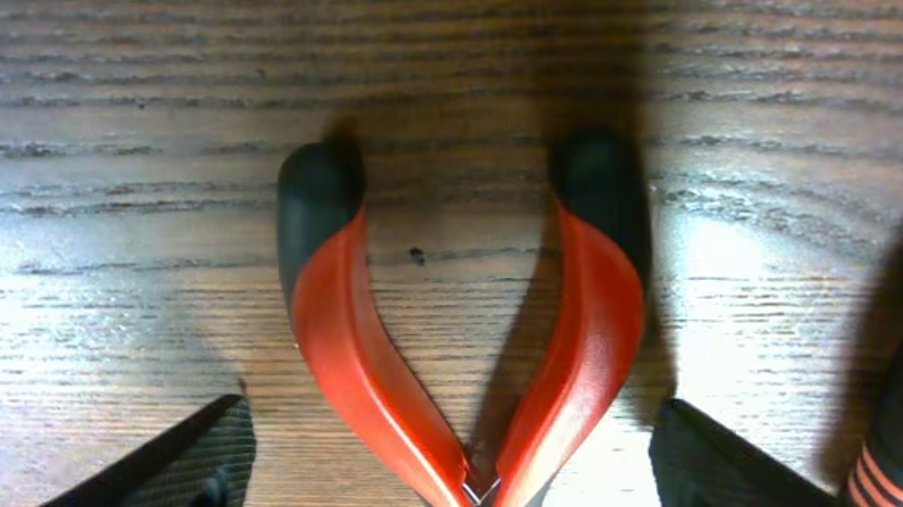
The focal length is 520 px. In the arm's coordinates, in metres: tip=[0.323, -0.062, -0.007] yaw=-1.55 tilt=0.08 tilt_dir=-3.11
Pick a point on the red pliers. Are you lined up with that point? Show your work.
Red pliers: at (380, 401)
Where the gripper would land: (450, 424)
Gap right in the picture ~ -0.011 m
Gap up in the picture ~ 0.015 m
Picture right, in the arm's axes = (cos(yaw), sin(yaw)) = (cos(-1.55), sin(-1.55)) = (0.021, -1.000)
Picture up, in the arm's axes = (-sin(yaw), cos(yaw)) = (1.000, 0.021)
Move = gap right * picture right + gap up * picture up = -0.011 * (0.021, -1.000) + 0.015 * (1.000, 0.021) = (0.015, 0.011) m
Target = tip + move = (0.323, -0.062) + (0.015, 0.011) = (0.338, -0.051) m
Length of the move = sqrt(0.015**2 + 0.011**2) = 0.019 m
Lined up (within 0.02 m)? 0.019 < 0.02, so yes
